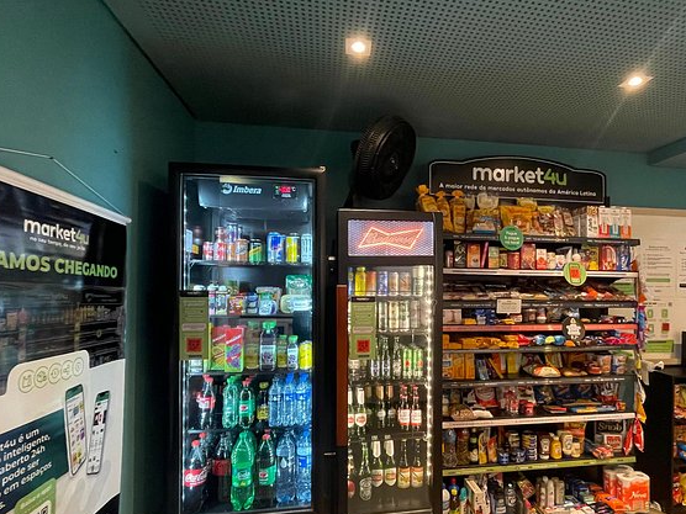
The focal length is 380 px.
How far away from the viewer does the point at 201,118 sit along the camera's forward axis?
288 centimetres

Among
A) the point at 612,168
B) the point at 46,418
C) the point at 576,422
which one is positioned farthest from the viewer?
the point at 612,168

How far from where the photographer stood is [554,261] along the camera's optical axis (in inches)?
97.0

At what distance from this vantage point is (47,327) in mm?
1313

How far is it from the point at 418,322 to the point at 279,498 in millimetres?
1300

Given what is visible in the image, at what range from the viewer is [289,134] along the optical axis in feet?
9.56

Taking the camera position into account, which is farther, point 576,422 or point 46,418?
point 576,422

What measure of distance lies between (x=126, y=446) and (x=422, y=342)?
1.66 meters

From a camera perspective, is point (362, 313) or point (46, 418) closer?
point (46, 418)

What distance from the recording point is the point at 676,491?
2419mm

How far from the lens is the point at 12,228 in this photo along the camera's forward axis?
119 centimetres

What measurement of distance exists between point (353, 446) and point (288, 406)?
1.59 ft

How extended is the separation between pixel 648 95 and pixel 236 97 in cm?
253

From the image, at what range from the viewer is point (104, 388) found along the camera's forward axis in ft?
5.28

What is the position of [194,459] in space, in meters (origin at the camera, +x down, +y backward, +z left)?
(1.12, -2.11, 0.79)

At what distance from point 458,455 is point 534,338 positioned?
3.11 ft

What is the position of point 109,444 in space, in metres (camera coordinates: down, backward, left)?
(0.78, -1.63, 0.93)

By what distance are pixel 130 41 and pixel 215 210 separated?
0.89 meters

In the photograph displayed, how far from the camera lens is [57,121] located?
58.9 inches

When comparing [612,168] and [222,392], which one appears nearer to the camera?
[222,392]

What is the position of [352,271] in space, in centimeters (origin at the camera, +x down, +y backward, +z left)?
(10, -228, -8)

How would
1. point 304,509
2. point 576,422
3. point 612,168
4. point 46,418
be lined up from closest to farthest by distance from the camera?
point 46,418, point 304,509, point 576,422, point 612,168

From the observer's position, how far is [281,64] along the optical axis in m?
2.13
